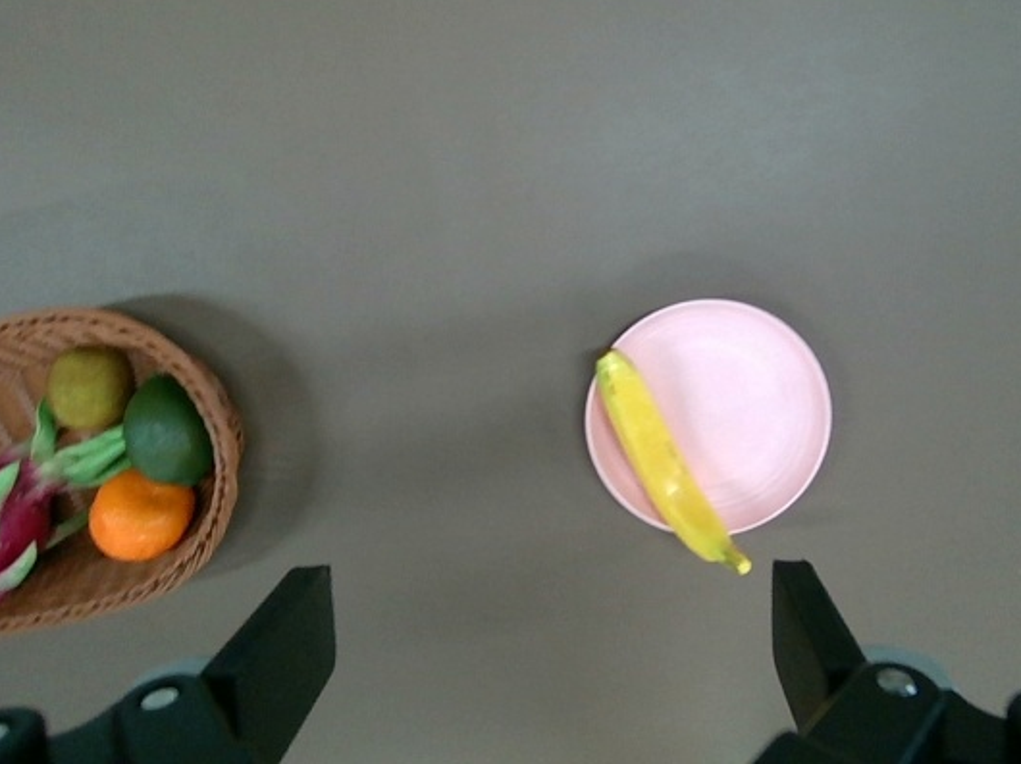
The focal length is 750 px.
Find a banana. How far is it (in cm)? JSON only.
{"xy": [642, 432], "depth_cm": 58.3}
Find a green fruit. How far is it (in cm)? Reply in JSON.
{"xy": [162, 426], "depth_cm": 56.3}
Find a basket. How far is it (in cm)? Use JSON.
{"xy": [72, 585], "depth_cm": 61.1}
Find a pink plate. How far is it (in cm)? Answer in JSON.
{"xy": [736, 380], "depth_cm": 61.5}
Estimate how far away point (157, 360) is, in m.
0.603
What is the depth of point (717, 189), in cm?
60.3
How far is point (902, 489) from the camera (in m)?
0.629
